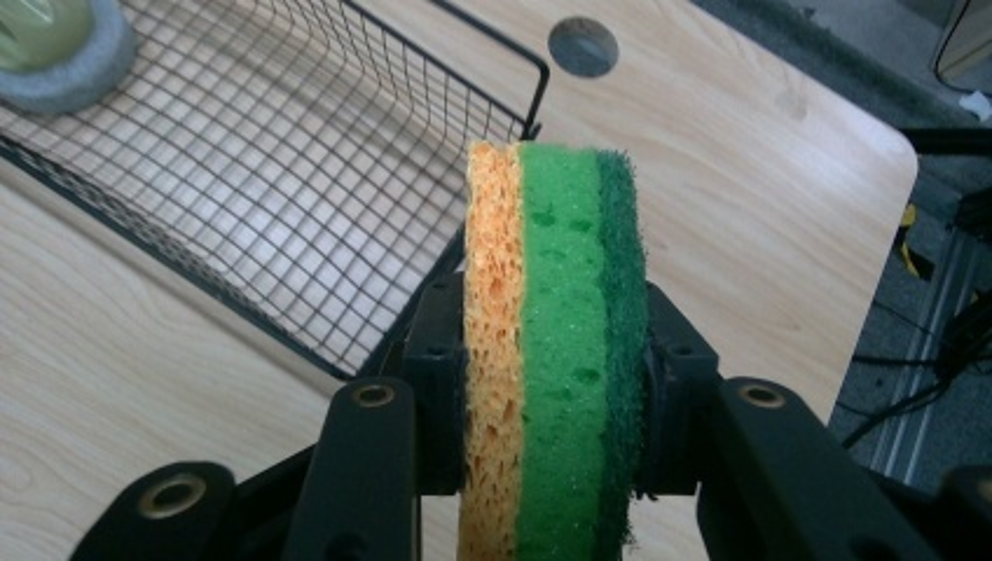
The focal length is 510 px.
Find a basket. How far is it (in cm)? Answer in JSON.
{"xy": [267, 157], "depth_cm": 29.1}
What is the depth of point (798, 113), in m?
0.356
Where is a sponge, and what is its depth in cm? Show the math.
Pixel: (555, 295)
Endpoints: (468, 350), (639, 354)
Size in pixels = √((639 - 468)² + (354 - 350)²) = 171 px
Actual size ≈ 2.6 cm
Distance from the camera = focal length × actual size / size in pixels = 510 × 2.6 / 171 = 7.8 cm
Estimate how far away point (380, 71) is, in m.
0.314
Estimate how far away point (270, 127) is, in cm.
29.6
